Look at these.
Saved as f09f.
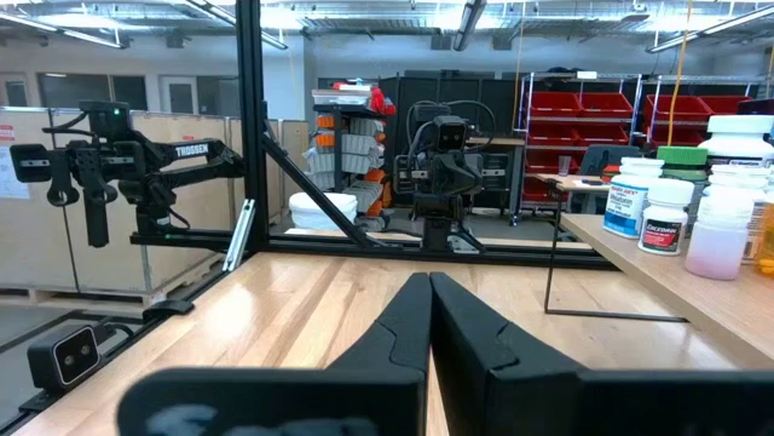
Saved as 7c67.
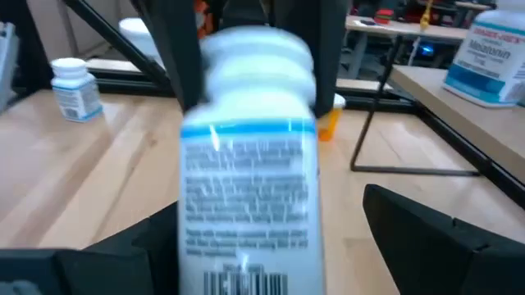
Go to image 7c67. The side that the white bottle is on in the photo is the left.
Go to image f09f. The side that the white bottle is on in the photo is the right.
